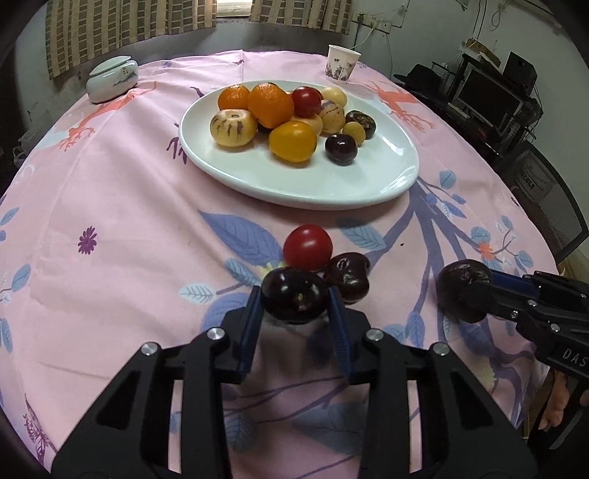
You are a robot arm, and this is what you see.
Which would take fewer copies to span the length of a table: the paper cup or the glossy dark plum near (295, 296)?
the paper cup
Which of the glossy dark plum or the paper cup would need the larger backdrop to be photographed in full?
the paper cup
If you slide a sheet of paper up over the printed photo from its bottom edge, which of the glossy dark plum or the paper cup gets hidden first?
the glossy dark plum
